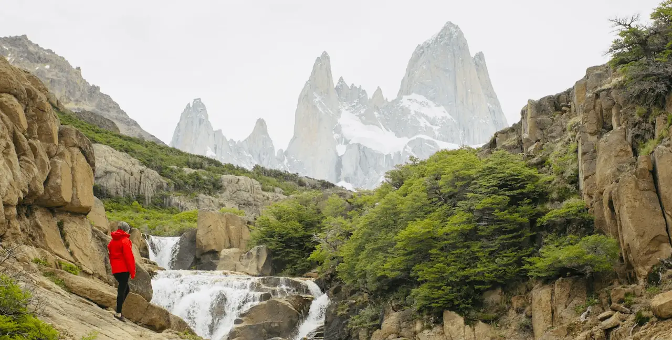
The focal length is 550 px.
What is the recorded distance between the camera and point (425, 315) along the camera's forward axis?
24734 mm

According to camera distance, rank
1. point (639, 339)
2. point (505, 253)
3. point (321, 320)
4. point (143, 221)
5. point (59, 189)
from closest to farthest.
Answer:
point (639, 339)
point (59, 189)
point (505, 253)
point (321, 320)
point (143, 221)

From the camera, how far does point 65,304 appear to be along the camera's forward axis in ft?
40.3

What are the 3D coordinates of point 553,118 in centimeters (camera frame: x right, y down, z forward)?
(1244, -296, 3159)

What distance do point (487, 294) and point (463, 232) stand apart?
3.03 m

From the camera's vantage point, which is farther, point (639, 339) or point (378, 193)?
point (378, 193)

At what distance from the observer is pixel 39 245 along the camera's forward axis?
55.5ft

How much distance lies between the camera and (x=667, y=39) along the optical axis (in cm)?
2194

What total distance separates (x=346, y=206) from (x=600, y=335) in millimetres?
27322

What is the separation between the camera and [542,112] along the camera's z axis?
1273 inches

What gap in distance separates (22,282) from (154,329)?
17.6 ft

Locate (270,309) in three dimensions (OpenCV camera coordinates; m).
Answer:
(-3.39, 7.22, 28.64)

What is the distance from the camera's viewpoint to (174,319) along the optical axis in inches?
729

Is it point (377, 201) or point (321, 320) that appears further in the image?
point (377, 201)

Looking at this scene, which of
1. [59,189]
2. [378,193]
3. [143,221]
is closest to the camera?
[59,189]

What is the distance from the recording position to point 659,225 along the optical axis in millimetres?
18703

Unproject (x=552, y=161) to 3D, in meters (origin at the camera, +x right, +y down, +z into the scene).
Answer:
(10.70, -0.43, 27.31)

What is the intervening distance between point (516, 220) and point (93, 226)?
17.9 meters

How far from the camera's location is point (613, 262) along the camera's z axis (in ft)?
65.6

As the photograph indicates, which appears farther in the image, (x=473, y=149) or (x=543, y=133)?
(x=473, y=149)

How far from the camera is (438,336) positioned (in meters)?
23.6

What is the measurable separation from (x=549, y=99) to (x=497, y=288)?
13.7 m

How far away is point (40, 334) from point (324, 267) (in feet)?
91.1
